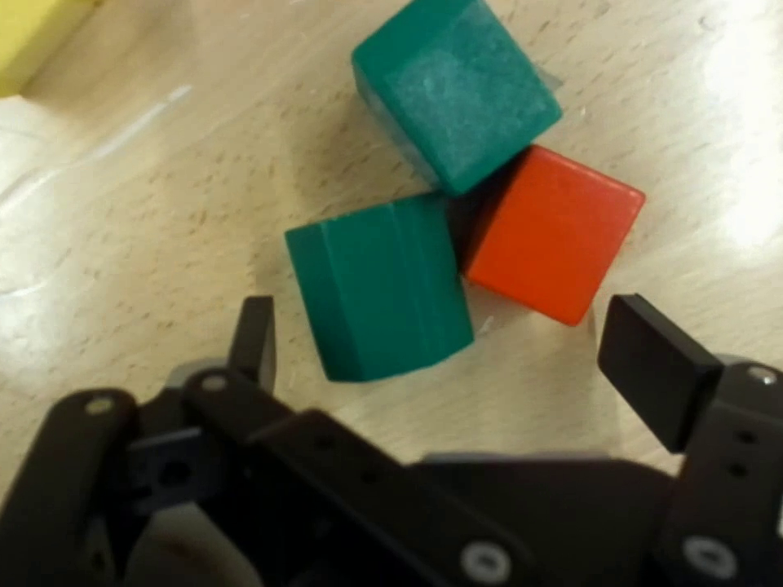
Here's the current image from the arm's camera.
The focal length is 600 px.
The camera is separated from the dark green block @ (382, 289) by 15 cm.
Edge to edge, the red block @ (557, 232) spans 3 cm.
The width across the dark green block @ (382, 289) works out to 4 cm.
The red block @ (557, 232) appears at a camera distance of 15 cm.
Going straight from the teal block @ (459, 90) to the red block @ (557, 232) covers 4 cm.
